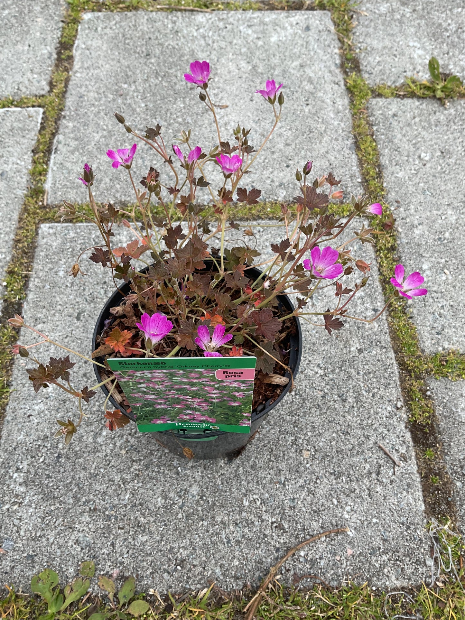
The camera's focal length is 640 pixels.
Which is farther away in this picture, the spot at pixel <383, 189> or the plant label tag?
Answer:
the spot at pixel <383, 189>
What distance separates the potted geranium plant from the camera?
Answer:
approx. 0.554 m
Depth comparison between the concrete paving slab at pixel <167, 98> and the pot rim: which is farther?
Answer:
the concrete paving slab
